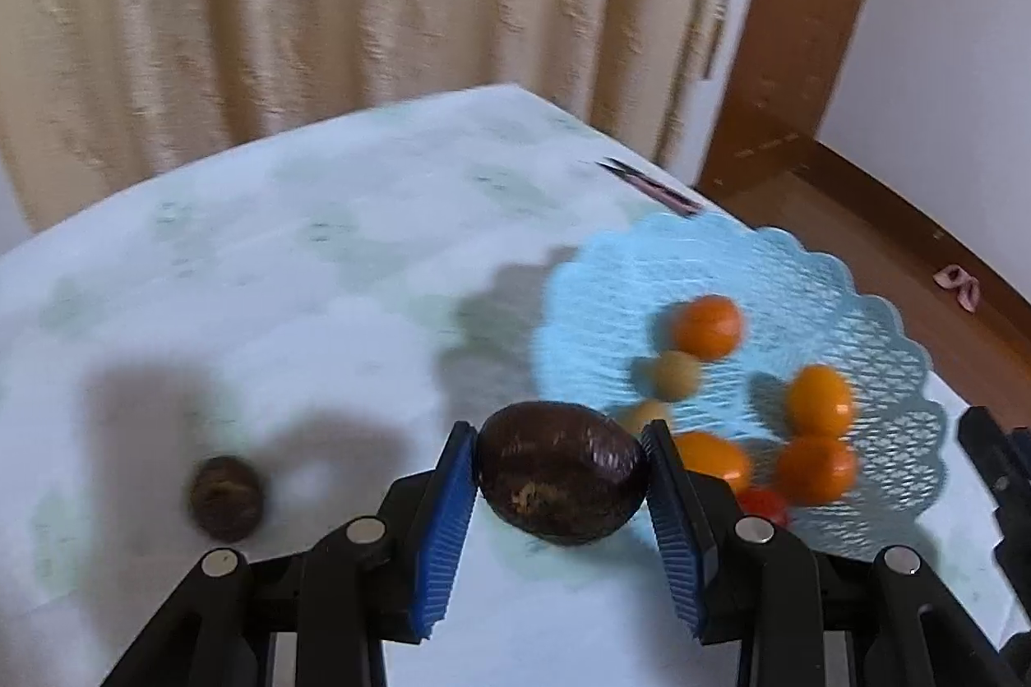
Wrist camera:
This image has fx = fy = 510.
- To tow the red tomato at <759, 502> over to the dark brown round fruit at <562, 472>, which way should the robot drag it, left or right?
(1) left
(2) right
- (1) left
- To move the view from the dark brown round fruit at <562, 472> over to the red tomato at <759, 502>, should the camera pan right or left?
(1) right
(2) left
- (1) right
